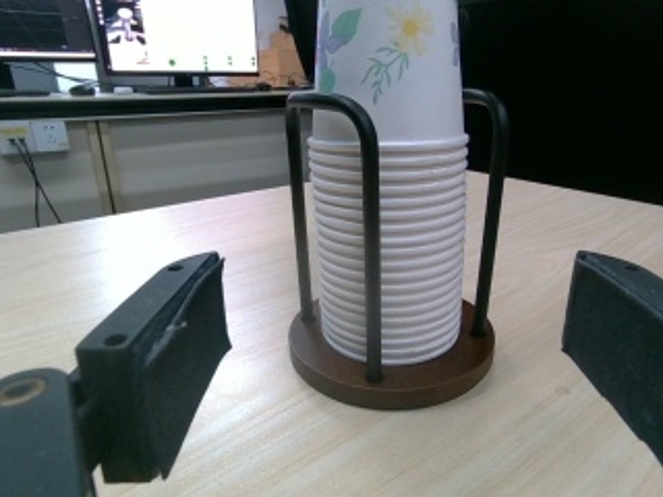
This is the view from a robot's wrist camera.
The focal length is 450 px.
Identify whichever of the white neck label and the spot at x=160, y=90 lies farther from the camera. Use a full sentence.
I don't see any white neck label in this image.

Give the pixel coordinates of the top paper cup.
x=388, y=63

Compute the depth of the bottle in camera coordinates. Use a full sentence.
This photo doesn't show any bottle.

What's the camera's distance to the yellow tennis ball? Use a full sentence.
There isn't a yellow tennis ball in this view.

Determine the distance from the spot at x=208, y=396 to the spot at x=431, y=448. Use a full sentence.
Going straight from the spot at x=208, y=396 to the spot at x=431, y=448 covers 102 millimeters.

